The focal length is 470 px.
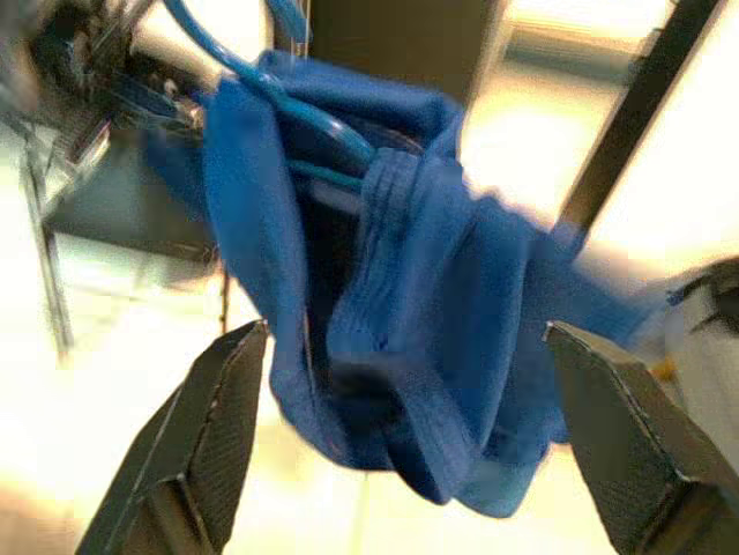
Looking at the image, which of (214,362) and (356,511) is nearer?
(214,362)

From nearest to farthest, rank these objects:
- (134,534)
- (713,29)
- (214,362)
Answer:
(134,534) < (214,362) < (713,29)

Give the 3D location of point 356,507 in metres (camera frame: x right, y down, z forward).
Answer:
(-0.023, 0.462, 0.891)

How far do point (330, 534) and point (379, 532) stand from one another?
3.60 inches

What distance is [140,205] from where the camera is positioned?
2.751 feet

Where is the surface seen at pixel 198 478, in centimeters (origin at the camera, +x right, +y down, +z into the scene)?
(-2.6, 3.2, 6.9)

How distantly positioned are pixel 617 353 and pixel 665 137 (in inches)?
39.71

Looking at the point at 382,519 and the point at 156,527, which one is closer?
the point at 156,527

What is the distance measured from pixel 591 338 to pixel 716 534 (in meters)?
0.041

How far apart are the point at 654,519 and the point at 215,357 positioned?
0.081 m

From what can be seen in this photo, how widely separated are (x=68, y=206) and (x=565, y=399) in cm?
96.7

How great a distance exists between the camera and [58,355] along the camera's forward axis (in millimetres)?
1066

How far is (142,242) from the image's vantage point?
0.874 metres

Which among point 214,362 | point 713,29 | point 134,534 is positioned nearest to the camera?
point 134,534

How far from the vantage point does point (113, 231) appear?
0.873 meters

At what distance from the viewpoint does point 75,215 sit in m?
0.856

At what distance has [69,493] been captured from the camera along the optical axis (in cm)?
88.8

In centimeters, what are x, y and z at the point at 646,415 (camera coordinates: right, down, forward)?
(4.6, 2.4, 7.5)

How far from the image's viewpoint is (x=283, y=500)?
34.89 inches

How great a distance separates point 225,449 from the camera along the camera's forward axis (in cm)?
7.9

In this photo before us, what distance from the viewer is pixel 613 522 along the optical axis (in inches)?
3.34
